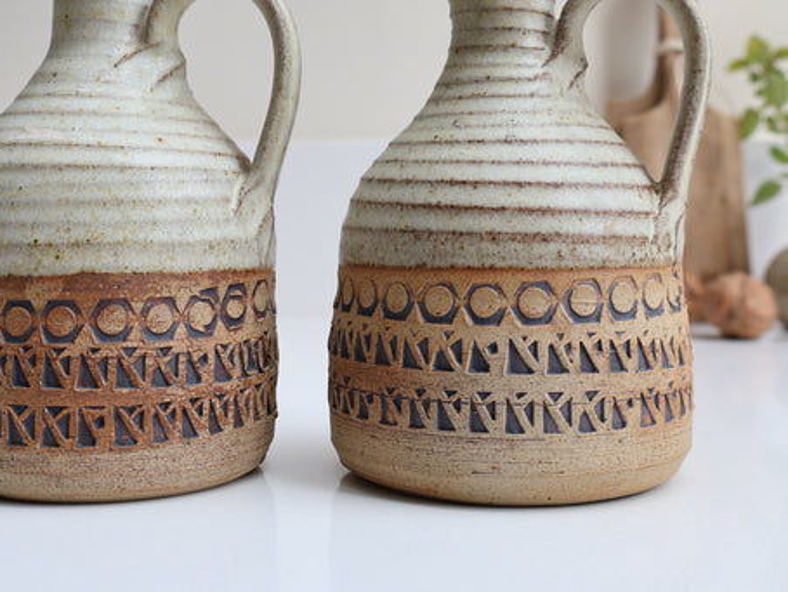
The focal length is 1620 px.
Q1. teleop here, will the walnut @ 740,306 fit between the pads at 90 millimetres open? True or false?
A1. True.

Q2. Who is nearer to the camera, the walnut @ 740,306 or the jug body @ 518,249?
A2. The jug body.

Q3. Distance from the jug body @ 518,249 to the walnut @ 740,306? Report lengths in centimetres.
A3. 48.9 centimetres.

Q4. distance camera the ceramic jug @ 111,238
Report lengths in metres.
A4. 0.522 metres.

